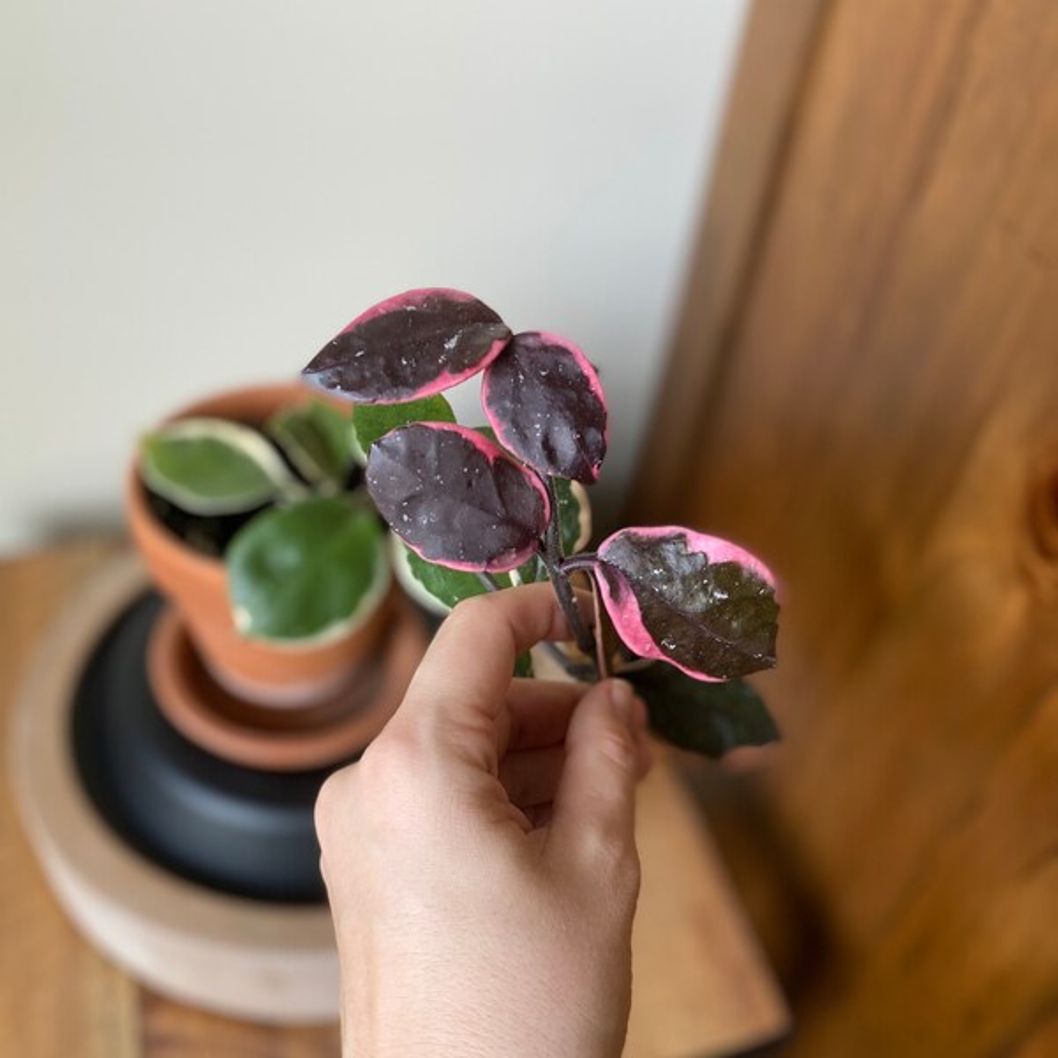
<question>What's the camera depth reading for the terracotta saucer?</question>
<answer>~29.6 inches</answer>
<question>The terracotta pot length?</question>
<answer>~5.5 inches</answer>
